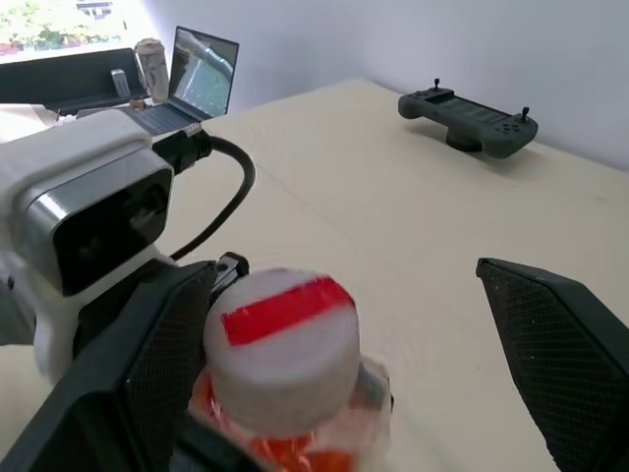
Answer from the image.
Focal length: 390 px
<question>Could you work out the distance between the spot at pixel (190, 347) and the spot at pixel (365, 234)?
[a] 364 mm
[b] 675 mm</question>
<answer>[a] 364 mm</answer>
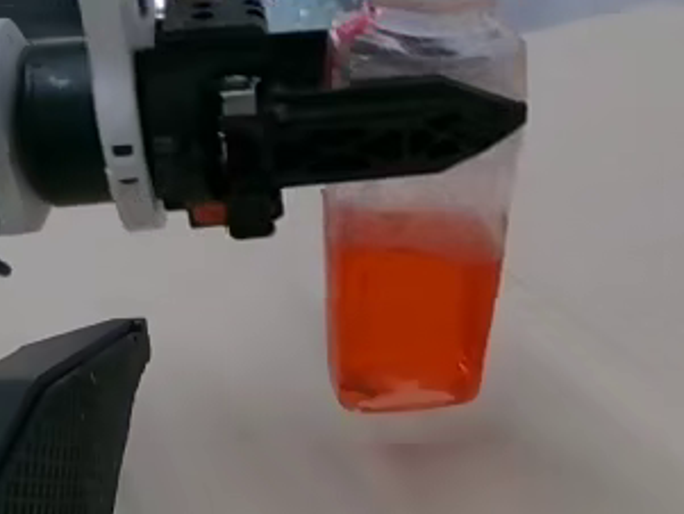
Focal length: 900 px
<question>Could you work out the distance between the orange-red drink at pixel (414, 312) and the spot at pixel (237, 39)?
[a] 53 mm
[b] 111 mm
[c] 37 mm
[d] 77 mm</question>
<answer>[b] 111 mm</answer>
